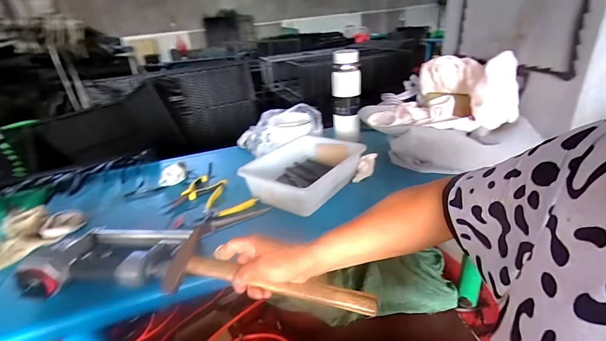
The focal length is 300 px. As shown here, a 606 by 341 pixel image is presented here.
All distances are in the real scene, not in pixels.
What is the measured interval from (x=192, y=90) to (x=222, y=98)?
0.193 m

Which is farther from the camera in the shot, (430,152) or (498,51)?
(498,51)

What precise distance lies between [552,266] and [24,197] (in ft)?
3.691

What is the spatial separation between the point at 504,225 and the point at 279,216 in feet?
1.492

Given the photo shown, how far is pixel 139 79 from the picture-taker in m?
1.910

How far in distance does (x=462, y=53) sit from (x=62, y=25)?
1996 mm

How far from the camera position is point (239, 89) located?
202.8 cm

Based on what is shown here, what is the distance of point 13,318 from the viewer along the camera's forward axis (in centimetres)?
45.6

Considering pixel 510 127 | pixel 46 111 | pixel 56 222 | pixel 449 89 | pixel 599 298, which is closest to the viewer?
pixel 599 298

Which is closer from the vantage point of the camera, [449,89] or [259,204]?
[259,204]

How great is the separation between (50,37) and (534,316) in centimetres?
229.9

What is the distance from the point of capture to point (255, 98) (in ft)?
6.661

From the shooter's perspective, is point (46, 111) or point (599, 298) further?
point (46, 111)

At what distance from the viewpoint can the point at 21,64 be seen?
159.8 cm

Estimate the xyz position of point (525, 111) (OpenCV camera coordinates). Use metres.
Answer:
(0.550, -0.145, 0.750)

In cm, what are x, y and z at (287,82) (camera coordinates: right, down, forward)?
(-10.3, -57.5, 198.9)

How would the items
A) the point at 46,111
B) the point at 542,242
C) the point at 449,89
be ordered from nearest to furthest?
the point at 542,242
the point at 449,89
the point at 46,111

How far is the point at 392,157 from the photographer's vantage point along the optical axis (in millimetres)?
806

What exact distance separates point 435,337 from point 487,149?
56.6 centimetres

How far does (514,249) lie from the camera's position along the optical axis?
24.1 cm

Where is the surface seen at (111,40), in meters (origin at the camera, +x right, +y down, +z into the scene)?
(-1.278, -0.870, 2.034)

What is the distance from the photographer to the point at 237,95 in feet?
6.604

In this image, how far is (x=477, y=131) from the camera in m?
0.764
